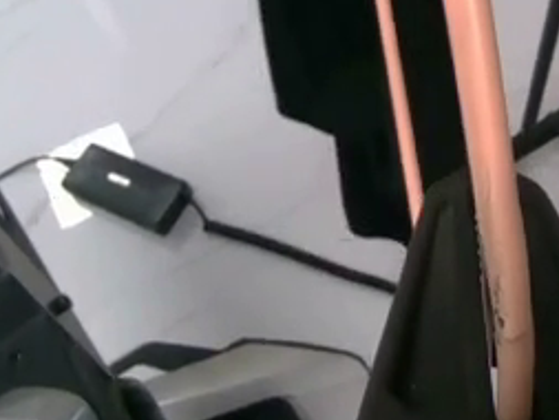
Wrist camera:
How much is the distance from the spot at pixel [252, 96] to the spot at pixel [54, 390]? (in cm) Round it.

104 centimetres

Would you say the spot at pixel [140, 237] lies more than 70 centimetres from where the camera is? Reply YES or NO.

YES

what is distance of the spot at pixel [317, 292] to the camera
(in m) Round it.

1.20 metres

